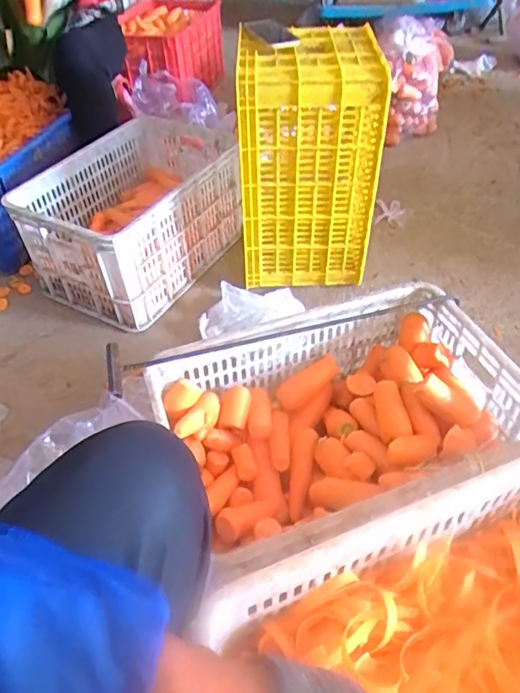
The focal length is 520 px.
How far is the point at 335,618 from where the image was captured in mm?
576

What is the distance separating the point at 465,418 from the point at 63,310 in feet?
3.262

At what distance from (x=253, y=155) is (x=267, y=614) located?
858mm

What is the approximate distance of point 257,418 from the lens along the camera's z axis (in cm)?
89.6

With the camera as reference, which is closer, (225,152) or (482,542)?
(482,542)

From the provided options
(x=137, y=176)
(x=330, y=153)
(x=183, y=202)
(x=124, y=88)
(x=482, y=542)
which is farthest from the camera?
(x=124, y=88)

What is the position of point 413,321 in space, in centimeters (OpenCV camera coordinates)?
(27.9, -4.5, 95.6)

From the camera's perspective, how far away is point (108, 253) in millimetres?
1150

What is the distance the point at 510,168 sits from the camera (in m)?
1.796

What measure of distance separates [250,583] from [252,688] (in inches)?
9.02

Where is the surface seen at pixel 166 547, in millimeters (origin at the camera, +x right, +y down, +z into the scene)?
(-75, 161, 420)

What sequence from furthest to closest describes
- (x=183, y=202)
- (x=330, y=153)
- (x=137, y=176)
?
(x=137, y=176) → (x=183, y=202) → (x=330, y=153)

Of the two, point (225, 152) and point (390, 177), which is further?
point (390, 177)

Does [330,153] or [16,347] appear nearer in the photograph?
[330,153]

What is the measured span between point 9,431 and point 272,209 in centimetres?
74.0

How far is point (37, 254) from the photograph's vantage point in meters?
1.326

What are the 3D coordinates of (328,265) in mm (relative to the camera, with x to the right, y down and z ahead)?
(172, -202, 1308)

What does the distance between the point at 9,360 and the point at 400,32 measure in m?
1.590

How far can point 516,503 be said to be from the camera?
27.66 inches

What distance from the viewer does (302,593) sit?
23.12 inches

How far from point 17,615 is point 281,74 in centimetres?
101.1

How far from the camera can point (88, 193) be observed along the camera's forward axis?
1453mm

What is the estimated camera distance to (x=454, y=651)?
0.565m
